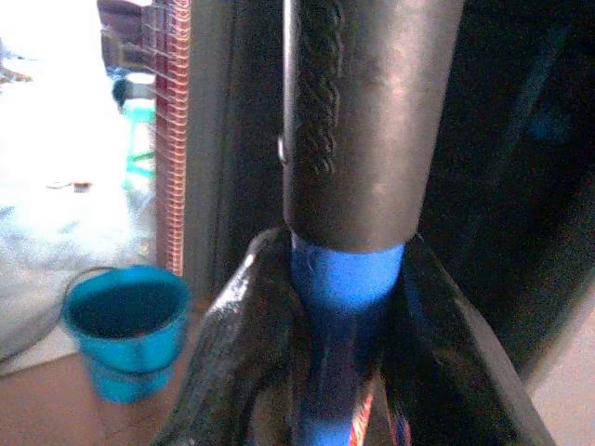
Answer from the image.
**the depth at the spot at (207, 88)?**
Its depth is about 84.4 cm.

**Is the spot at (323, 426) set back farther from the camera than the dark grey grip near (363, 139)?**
Yes

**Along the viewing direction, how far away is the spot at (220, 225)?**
Depth: 102.9 cm.

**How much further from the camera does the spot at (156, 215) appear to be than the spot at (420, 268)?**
That's about 99.1 cm.

